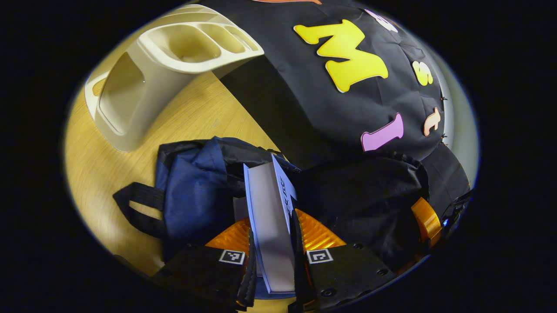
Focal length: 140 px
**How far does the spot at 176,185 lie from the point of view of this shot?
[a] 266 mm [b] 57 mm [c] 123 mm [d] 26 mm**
c

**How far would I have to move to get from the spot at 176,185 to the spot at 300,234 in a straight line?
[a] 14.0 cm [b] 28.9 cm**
a

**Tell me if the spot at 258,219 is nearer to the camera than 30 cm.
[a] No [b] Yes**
b

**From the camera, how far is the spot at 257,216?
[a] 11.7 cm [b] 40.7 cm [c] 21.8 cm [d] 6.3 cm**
a

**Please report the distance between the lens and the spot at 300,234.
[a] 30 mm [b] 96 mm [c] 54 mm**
b

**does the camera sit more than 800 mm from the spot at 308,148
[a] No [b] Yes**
a

